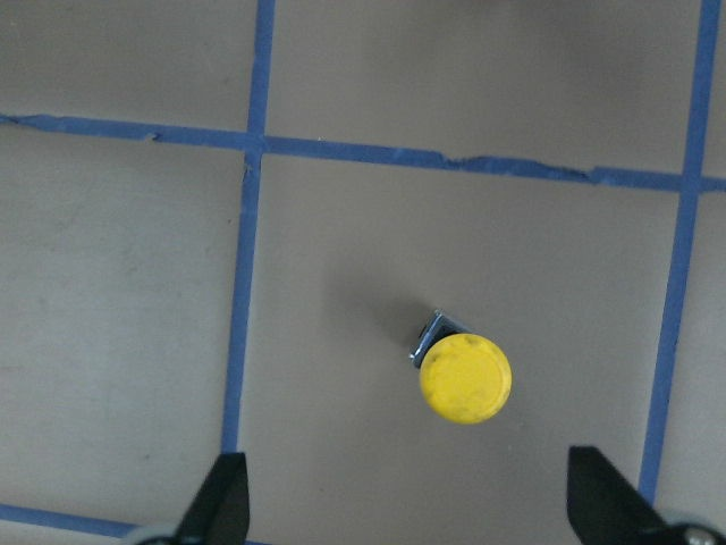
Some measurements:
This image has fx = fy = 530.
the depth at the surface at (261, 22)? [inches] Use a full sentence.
The camera is separated from the surface at (261, 22) by 11.5 in.
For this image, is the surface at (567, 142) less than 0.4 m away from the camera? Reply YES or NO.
YES
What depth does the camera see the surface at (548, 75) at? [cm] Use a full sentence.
The surface at (548, 75) lies at roughly 28.2 cm from the camera.
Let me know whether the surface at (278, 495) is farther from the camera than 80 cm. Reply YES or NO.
NO
